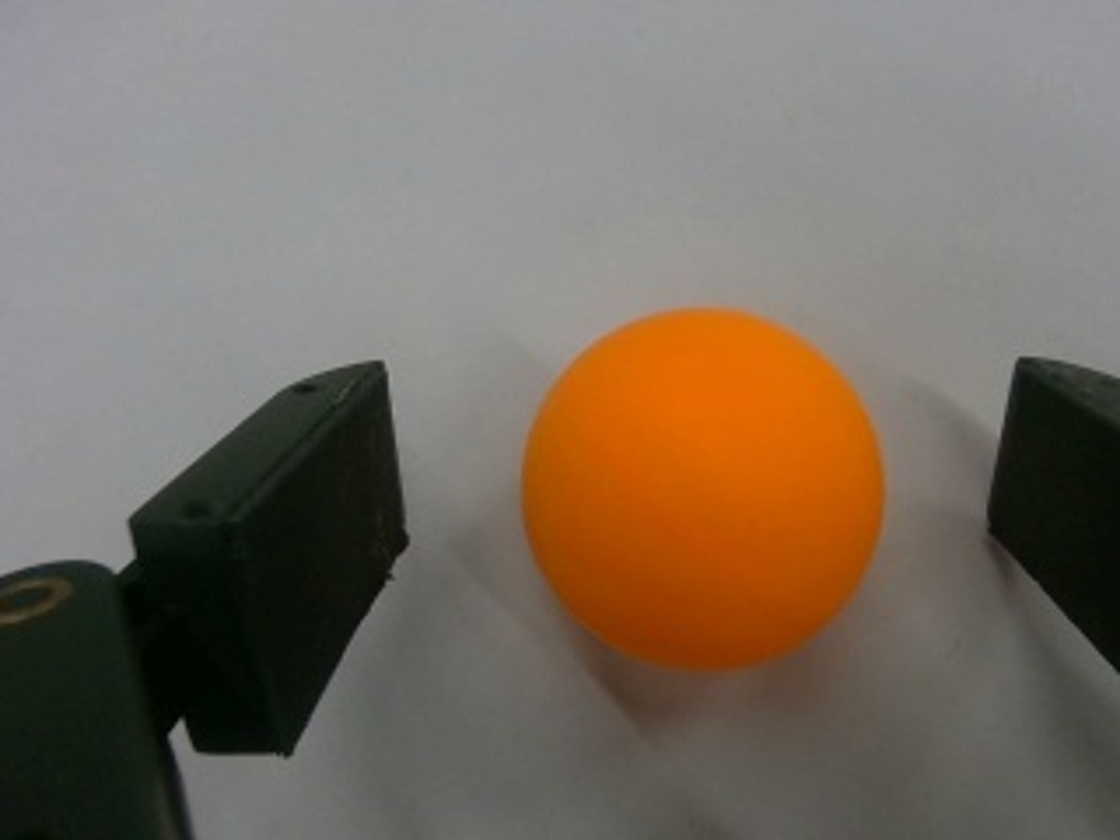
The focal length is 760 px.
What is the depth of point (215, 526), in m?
0.06
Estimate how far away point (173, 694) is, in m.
0.07
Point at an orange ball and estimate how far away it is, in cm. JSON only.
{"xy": [701, 488], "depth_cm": 7.7}
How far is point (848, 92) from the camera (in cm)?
13.2
